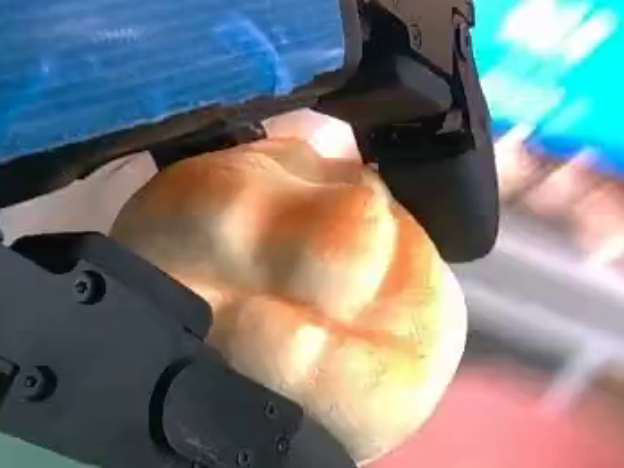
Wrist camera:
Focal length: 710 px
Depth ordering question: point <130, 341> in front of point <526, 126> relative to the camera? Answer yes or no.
Yes.
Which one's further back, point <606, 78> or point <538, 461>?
Point <606, 78>.
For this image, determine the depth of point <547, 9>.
Around 0.992 meters.
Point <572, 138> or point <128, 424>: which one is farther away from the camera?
Point <572, 138>.
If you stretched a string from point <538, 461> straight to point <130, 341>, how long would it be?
Around 0.316 meters.
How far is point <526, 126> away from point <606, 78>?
Around 0.135 meters.
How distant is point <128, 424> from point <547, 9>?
Around 1.031 meters.
